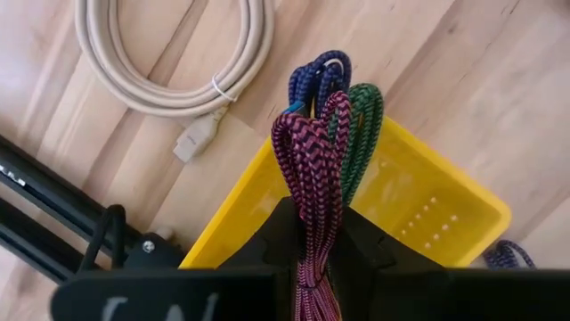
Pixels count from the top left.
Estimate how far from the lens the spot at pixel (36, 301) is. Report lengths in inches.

10.9 in

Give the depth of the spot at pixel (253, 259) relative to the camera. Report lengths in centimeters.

6.3 cm

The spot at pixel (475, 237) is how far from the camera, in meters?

0.136 m

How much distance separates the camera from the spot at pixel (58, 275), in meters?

0.247 m

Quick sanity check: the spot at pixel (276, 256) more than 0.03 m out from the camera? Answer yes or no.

yes

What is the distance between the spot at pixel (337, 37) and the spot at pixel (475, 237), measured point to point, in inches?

5.6 in

